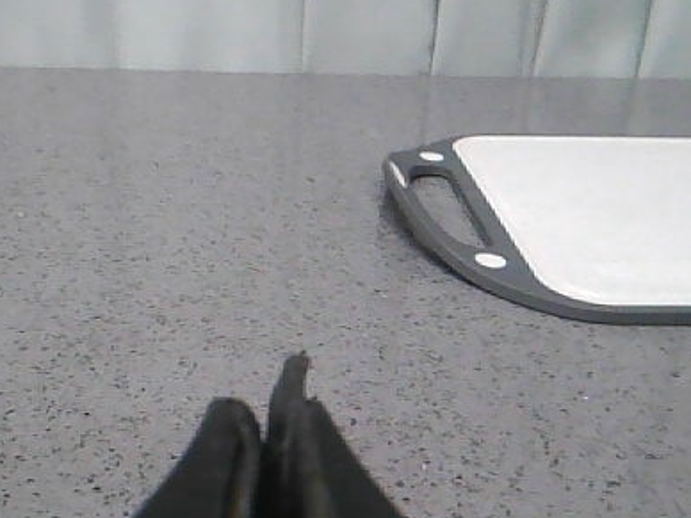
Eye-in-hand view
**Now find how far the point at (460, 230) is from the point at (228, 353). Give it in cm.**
18 centimetres.

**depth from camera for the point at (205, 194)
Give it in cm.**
51 centimetres.

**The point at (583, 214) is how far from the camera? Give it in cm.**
50 centimetres.

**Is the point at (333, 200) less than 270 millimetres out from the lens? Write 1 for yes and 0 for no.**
0

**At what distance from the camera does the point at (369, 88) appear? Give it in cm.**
74 centimetres.

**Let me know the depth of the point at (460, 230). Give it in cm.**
49 centimetres.

